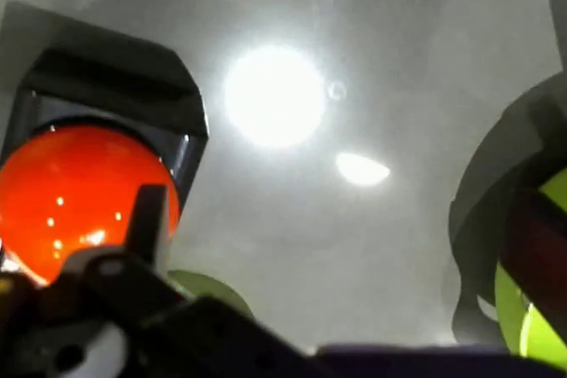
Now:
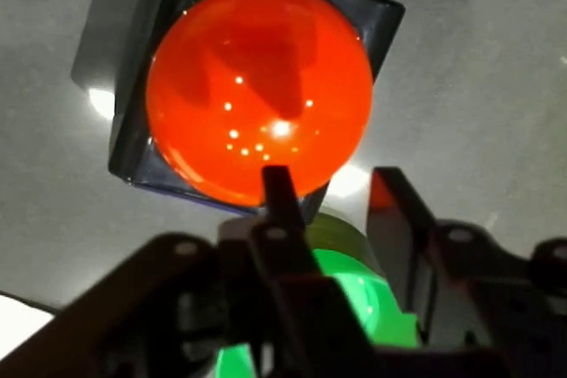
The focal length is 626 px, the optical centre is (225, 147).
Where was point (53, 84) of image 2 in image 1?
out of view
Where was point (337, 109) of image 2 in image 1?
hidden
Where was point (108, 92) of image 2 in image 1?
hidden
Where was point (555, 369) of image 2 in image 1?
on the gripper
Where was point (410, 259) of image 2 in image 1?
on the gripper
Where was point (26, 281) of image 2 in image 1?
out of view
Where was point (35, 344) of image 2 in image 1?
on the gripper
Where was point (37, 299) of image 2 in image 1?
out of view
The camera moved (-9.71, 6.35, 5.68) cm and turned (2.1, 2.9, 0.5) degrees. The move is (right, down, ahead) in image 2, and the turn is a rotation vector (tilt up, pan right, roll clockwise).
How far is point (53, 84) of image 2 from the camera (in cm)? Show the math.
In image 1: out of view, so can't triangulate
Depth: about 32.2 cm
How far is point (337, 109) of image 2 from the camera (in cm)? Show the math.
In image 1: hidden, so can't triangulate
Depth: about 22.8 cm
